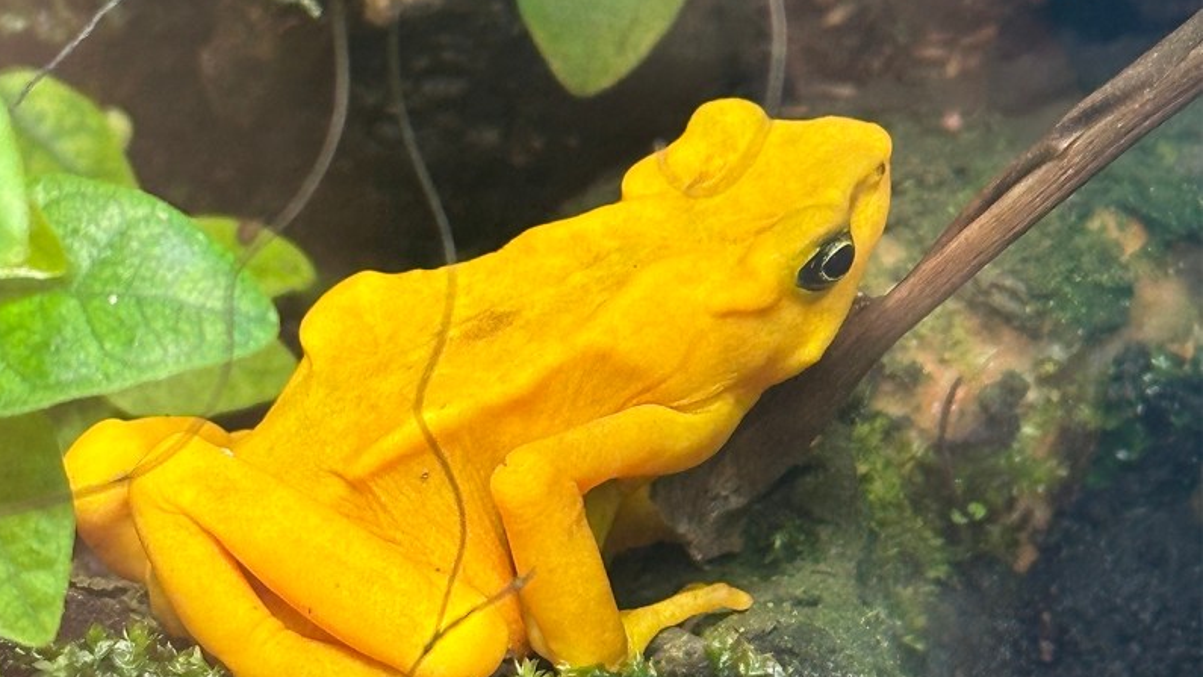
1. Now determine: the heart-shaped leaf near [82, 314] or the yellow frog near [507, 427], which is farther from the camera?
the yellow frog
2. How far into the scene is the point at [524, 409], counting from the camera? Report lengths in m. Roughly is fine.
about 0.11 m
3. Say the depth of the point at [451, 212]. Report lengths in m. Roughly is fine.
about 0.14 m
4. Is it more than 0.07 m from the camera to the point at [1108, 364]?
yes
